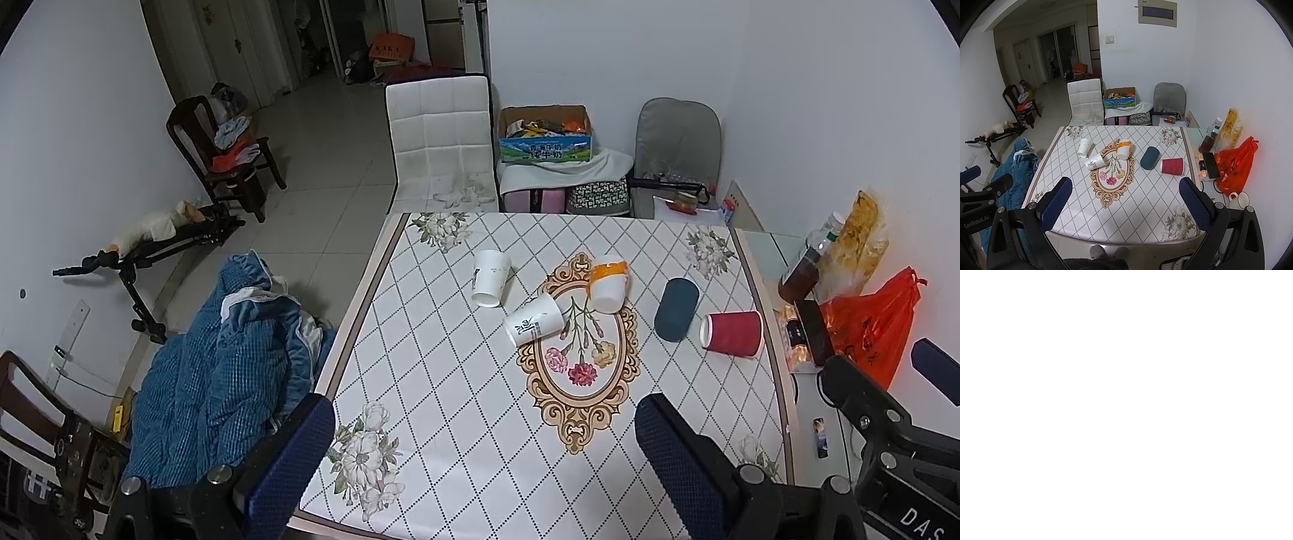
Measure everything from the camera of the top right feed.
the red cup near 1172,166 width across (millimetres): 82
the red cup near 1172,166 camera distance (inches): 22
